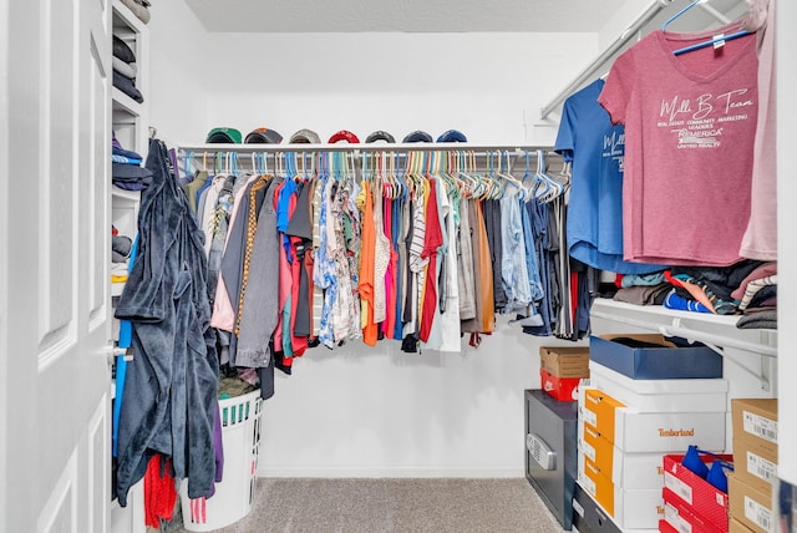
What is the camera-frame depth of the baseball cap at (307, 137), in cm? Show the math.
Edges: (289, 140), (321, 140)
Real size across the line of sight ~ 15.6 cm
Size in the image = 321 - 289 = 32 px
Focal length ~ 380 px
Depth = focal length * real size / size in the image = 380 * 15.6 / 32 = 185.2 cm
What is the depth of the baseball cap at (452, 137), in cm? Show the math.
Edges: (436, 140), (467, 140)
Real size across the line of sight ~ 15.0 cm
Size in the image = 467 - 436 = 31 px
Depth = focal length * real size / size in the image = 380 * 15.0 / 31 = 183.9 cm
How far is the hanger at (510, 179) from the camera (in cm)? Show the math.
Edges: (503, 151), (525, 199)
Real size across the line of sight ~ 24.4 cm
Size in the image = sqrt((525 - 503)**2 + (199 - 151)**2) = 53 px
Depth = focal length * real size / size in the image = 380 * 24.4 / 53 = 174.9 cm
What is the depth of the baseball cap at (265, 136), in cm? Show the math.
Edges: (244, 138), (283, 138)
Real size across the line of sight ~ 18.7 cm
Size in the image = 283 - 244 = 39 px
Depth = focal length * real size / size in the image = 380 * 18.7 / 39 = 182.2 cm
